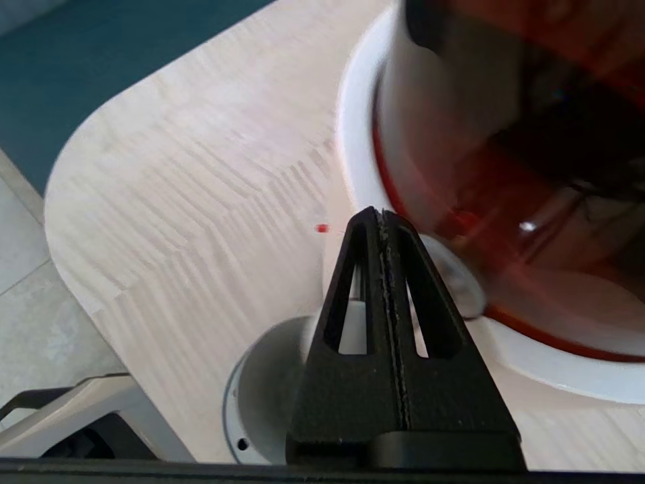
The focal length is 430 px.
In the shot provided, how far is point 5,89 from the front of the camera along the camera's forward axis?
84.3 centimetres

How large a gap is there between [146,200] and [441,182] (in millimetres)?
360

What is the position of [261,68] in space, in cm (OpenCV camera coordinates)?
(-6.8, -19.1, 47.9)

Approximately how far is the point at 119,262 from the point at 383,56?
0.317 m

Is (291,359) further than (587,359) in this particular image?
Yes

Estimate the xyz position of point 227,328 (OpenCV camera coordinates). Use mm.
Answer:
(-81, 74, 373)

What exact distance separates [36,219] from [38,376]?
450 mm

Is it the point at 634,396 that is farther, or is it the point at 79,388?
the point at 79,388

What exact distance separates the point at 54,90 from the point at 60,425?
25.00 inches

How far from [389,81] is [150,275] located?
12.40 inches

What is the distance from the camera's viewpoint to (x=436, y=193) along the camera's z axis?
12.6 cm

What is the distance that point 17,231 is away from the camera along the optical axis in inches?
49.59

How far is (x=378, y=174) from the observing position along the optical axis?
0.158m

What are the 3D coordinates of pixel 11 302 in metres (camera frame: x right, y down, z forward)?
(-0.838, 0.164, 1.184)

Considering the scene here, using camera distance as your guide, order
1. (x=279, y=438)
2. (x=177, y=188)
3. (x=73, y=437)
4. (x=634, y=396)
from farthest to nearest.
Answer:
(x=73, y=437), (x=177, y=188), (x=279, y=438), (x=634, y=396)

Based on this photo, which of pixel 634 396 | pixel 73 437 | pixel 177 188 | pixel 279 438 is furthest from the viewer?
pixel 73 437

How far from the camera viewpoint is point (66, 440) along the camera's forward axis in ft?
2.712

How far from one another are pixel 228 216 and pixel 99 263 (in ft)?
0.400

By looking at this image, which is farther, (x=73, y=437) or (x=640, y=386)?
(x=73, y=437)

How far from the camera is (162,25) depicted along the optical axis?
0.901m

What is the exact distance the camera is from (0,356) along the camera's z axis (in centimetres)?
113.1

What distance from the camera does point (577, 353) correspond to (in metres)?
0.139

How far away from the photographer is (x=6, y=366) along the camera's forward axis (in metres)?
1.122
